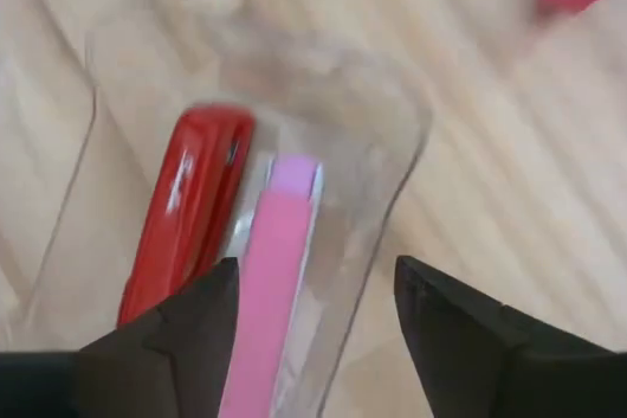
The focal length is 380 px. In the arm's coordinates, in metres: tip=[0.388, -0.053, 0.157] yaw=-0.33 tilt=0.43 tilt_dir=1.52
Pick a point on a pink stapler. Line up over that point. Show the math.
Pink stapler: at (272, 263)
Going straight down, the gripper lands at: (328, 246)
Gap right in the image: about -0.029 m
Gap up in the image: about -0.006 m
Image right, in the arm's axes = (cos(yaw), sin(yaw)) = (cos(-0.33), sin(-0.33)) = (0.946, -0.324)
Image up, in the arm's axes = (-sin(yaw), cos(yaw)) = (0.324, 0.946)
Move = gap right * image right + gap up * image up = -0.029 * (0.946, -0.324) + (-0.006) * (0.324, 0.946) = (-0.029, 0.004) m
Goal = tip + move = (0.388, -0.053) + (-0.029, 0.004) = (0.359, -0.049) m
Distance to move = sqrt((-0.029)^2 + 0.004^2) = 0.029 m
Lined up already (within 0.02 m)? 0.029 >= 0.02, so no
